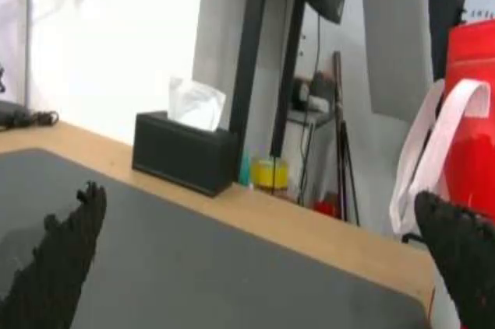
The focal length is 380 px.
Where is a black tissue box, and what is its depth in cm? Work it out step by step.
Pixel: (196, 159)
Edges: (135, 137), (236, 169)
Apparent size = √((236 - 135)² + (169 - 137)²) = 106 px
True size ≈ 23.1 cm
Distance = focal length × true size / apparent size = 380 × 23.1 / 106 = 82.8 cm
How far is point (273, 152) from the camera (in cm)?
170.4
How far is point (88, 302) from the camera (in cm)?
42.9
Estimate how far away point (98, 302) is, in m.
0.430
